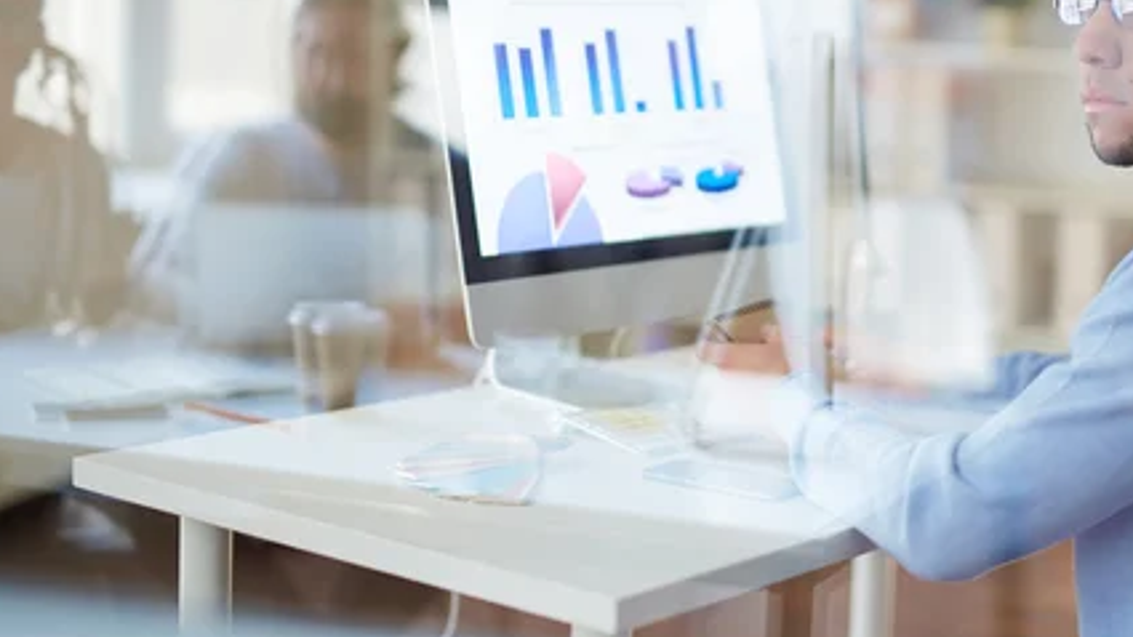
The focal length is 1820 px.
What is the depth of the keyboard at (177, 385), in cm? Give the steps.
Edge pixels: (33, 404), (288, 370)
Actual size ~ 25.6 cm
Apparent size = sqrt((288 - 33)**2 + (404 - 370)**2) = 257 px
Depth = focal length * actual size / apparent size = 1820 * 25.6 / 257 = 181.3 cm
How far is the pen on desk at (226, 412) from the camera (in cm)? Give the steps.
Edge pixels: (184, 402), (263, 423)
Actual size ~ 7.5 cm
Apparent size = sqrt((263 - 184)**2 + (423 - 402)**2) = 82 px
Depth = focal length * actual size / apparent size = 1820 * 7.5 / 82 = 166.5 cm
